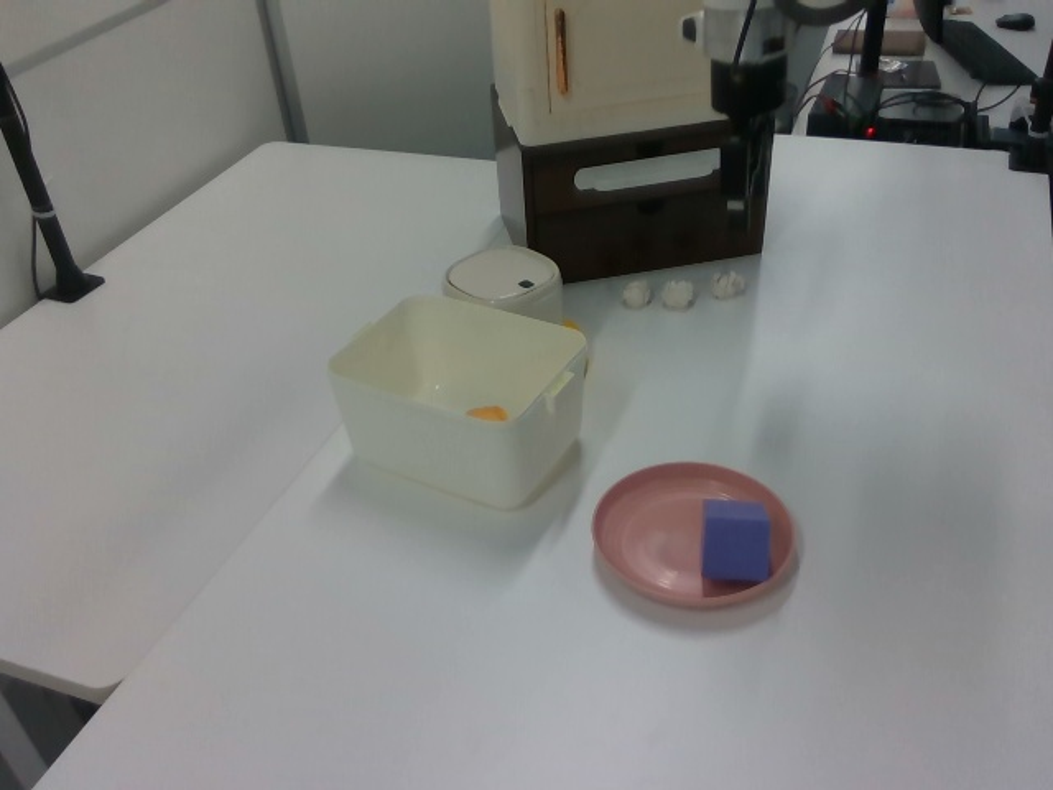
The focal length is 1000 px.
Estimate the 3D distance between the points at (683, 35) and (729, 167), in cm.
15.8
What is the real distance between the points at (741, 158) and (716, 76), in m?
0.087
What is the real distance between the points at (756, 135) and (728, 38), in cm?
10.9
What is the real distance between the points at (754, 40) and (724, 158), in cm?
11.3
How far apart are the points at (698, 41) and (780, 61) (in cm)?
8.4
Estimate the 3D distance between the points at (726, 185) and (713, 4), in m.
0.171
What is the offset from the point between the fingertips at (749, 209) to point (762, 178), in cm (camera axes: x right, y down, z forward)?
1.9, -3.8, 2.0
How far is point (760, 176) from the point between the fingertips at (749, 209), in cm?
4.8
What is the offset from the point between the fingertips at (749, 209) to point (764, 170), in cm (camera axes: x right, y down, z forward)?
1.9, -4.6, 1.4
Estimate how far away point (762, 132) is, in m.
1.019
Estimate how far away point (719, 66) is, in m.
1.000
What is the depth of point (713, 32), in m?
0.962
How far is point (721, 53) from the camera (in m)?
0.966
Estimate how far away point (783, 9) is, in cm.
85.3
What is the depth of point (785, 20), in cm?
94.7
